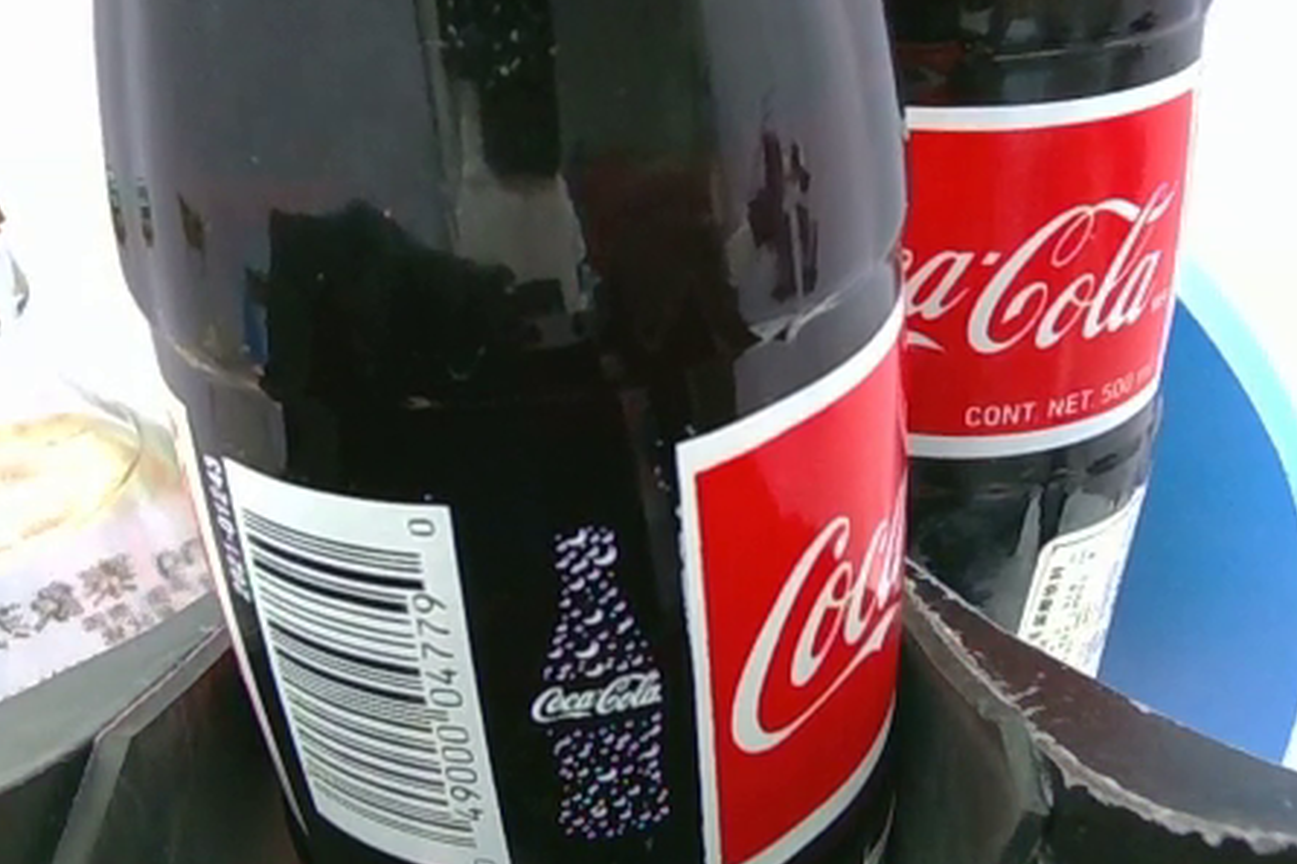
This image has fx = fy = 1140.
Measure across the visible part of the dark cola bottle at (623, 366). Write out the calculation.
Real size ≈ 5.3 cm
Edge pixels: (164, 366), (900, 366)
Size in pixels = 900 - 164 = 736 px
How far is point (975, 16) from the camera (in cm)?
11.9
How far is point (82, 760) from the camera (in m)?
0.079
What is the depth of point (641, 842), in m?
0.088
